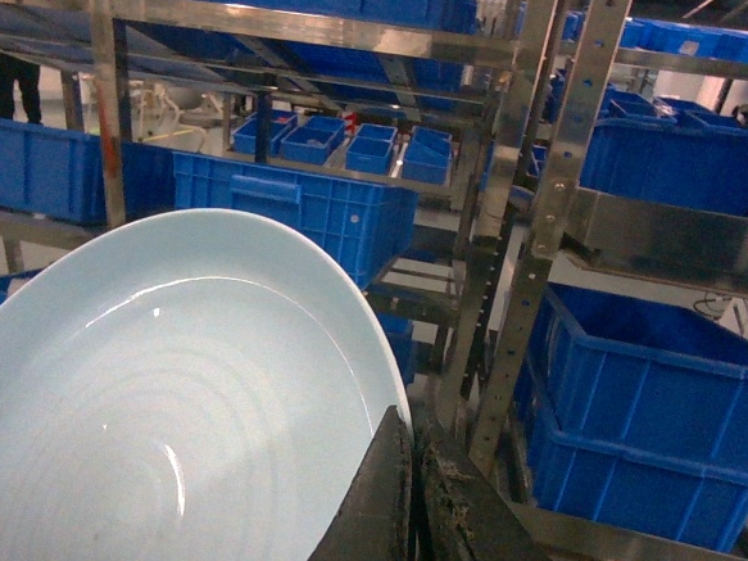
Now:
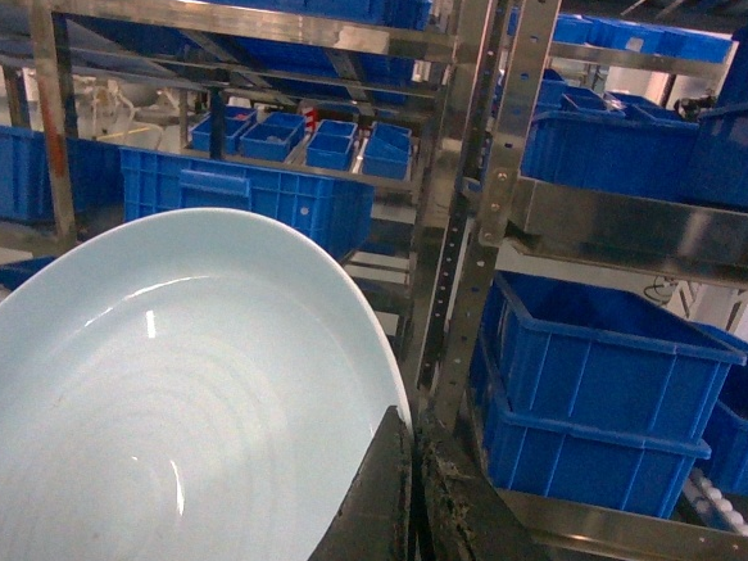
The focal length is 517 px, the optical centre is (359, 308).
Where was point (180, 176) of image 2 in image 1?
[231, 181]
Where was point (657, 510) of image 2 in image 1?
[716, 543]
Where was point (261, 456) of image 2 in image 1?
moved
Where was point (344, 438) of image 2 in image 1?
moved
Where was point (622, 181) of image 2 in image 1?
[682, 192]
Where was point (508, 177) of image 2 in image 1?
[566, 187]
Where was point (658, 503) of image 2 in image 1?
[717, 536]
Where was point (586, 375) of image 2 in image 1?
[643, 396]
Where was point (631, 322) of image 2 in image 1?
[687, 340]
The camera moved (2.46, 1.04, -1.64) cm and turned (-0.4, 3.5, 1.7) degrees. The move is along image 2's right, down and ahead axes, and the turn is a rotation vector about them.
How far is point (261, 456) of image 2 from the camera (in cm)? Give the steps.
Same point in image 1: it moved, so can't triangulate
Estimated depth ≈ 13.2 cm
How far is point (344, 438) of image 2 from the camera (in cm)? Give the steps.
Same point in image 1: it moved, so can't triangulate
Estimated depth ≈ 12.2 cm
